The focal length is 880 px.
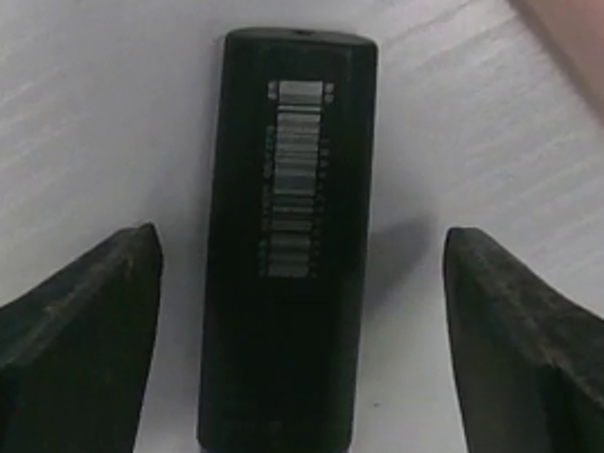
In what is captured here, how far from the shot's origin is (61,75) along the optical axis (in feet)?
0.45

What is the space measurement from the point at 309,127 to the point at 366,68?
0.040 ft

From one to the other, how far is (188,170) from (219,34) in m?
0.02

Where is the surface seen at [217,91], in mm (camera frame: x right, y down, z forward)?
(-14, -22, 142)

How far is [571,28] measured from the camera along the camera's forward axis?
0.14 meters

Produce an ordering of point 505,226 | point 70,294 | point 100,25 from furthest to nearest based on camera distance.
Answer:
point 505,226 > point 100,25 > point 70,294

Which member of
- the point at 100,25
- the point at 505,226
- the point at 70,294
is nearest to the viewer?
the point at 70,294

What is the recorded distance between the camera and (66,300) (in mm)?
109

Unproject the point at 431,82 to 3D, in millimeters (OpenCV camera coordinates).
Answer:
(22, -24, 146)

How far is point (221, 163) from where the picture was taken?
0.14m

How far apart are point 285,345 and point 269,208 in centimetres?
2.2

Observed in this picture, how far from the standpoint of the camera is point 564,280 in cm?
16.6

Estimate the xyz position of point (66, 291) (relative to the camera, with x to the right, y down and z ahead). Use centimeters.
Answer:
(-2.9, 0.8, 11.3)

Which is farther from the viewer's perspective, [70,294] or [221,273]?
[221,273]

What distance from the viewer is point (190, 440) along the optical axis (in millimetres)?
170

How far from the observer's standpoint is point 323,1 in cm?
13.8

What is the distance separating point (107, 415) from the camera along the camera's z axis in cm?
12.1

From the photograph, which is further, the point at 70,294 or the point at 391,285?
the point at 391,285

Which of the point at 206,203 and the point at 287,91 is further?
the point at 206,203

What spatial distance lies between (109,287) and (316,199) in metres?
0.03

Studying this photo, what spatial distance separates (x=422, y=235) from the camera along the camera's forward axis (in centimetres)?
15.8

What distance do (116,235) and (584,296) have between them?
0.291ft

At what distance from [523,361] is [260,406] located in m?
0.06
